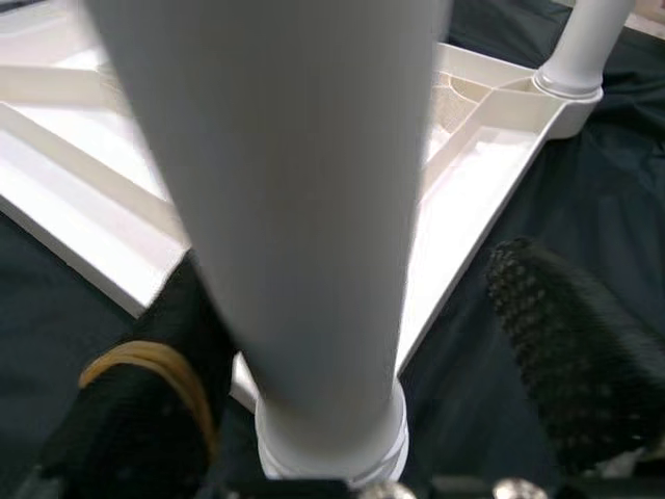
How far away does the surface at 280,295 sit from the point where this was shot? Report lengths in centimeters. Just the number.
6.2

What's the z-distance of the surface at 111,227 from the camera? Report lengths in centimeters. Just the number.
25.1

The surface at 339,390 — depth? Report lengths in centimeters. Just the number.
7.8

